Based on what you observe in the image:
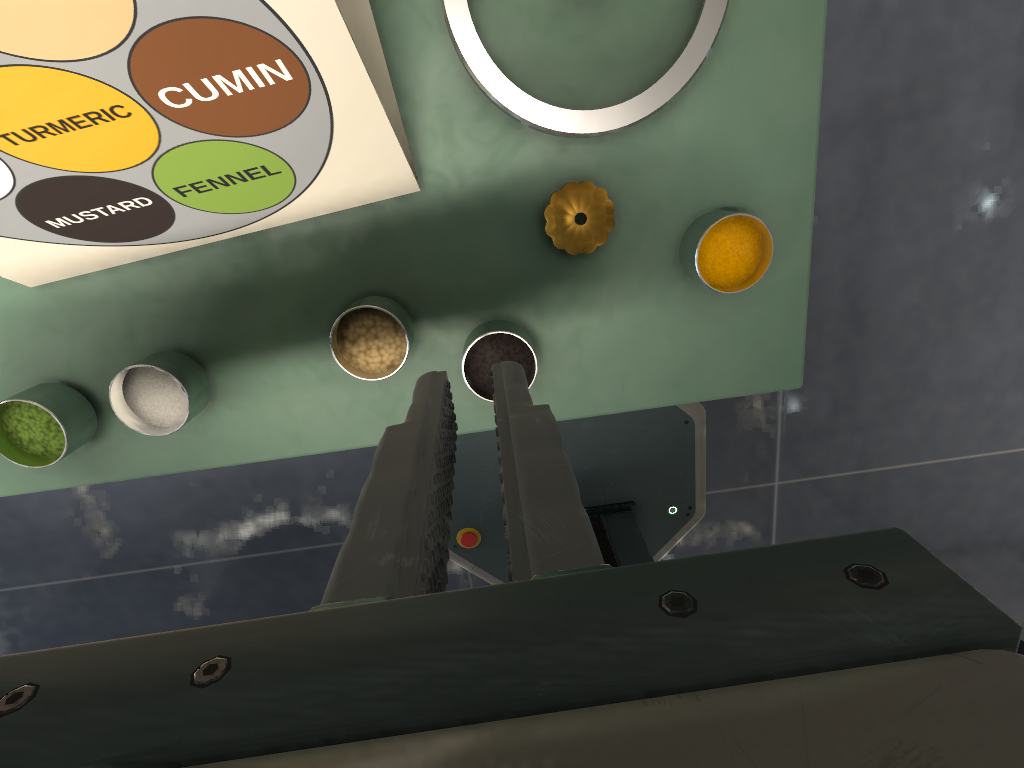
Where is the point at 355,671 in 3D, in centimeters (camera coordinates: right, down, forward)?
(-1.9, 3.4, 6.6)

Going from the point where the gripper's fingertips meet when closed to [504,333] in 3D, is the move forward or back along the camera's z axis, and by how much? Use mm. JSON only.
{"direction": "forward", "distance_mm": 219}

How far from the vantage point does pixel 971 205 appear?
3.857ft

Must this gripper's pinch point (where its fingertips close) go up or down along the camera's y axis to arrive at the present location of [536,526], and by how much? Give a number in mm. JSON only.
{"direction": "down", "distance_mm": 22}

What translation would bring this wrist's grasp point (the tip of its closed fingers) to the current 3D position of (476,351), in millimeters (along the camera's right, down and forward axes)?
(-13, -30, 222)

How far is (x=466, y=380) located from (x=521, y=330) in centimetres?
5.9

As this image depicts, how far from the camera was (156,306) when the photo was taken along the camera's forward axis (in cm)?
42.9

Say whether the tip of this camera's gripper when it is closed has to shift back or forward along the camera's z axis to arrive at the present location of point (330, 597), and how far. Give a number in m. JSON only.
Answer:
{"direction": "back", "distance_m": 0.113}

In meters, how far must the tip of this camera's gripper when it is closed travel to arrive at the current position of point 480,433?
0.806

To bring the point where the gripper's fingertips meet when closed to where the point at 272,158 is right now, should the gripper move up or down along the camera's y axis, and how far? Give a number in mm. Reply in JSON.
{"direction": "up", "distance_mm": 141}

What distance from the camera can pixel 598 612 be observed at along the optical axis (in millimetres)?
70

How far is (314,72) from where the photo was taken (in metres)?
0.278

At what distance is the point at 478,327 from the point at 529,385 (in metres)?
0.062

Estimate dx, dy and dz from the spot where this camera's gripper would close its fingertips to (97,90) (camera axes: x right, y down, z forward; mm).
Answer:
(-180, -142, 52)

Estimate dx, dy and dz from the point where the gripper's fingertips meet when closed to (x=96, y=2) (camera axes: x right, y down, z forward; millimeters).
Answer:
(-150, -156, 12)

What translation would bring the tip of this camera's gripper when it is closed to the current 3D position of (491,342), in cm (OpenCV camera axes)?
(-0.2, -3.7, 22.0)

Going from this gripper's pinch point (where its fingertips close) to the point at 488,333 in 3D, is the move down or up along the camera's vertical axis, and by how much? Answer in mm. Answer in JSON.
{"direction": "up", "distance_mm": 42}

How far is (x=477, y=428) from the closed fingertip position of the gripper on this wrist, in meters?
0.274

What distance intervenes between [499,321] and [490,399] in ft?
0.204

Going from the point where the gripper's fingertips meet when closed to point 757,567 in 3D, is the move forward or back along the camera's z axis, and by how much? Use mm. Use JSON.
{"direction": "back", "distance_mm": 134}
